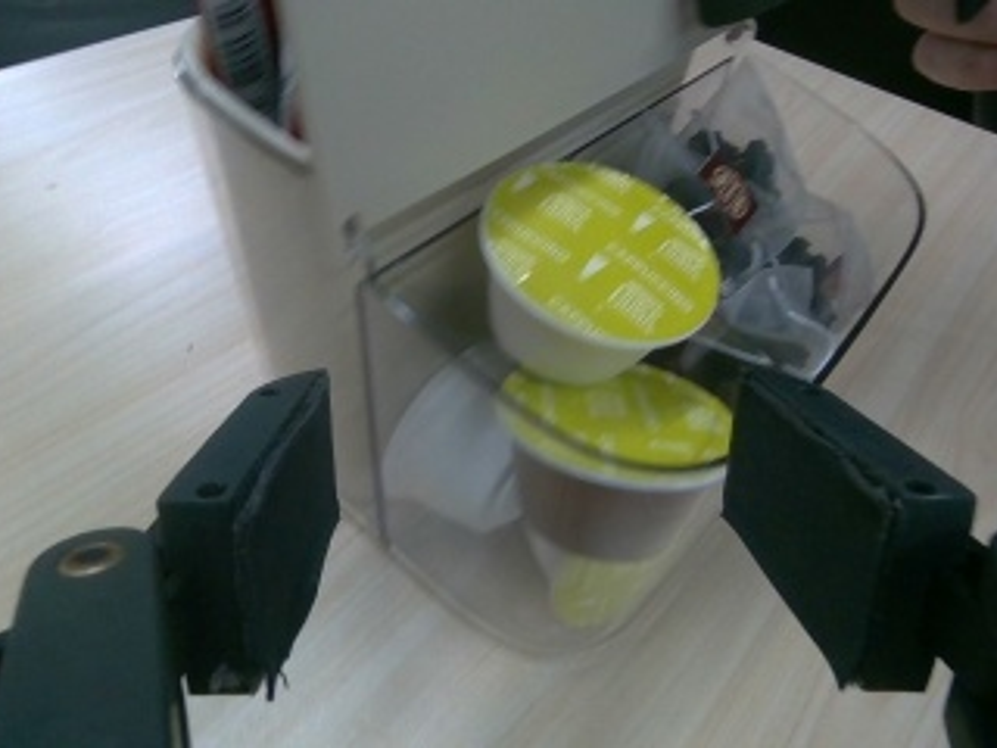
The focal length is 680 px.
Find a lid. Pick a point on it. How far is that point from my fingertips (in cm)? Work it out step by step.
Where the fingertips would meet: pixel (525, 419), depth ≈ 11.4 cm
Lid: pixel (596, 250), depth ≈ 15.2 cm
Ahead = object depth - fingertip depth = 15.2 - 11.4 = 3.8 cm
Right of the fingertips ≈ 1.9 cm
Down from the fingertips ≈ -3.5 cm
Distance = sqrt(ahead^2 + right^2 + down^2) = sqrt(3.8^2 + 1.9^2 + (-3.5)^2) = 5.5 cm
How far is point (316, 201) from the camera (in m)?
0.128
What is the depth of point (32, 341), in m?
0.272
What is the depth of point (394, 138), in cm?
12.3
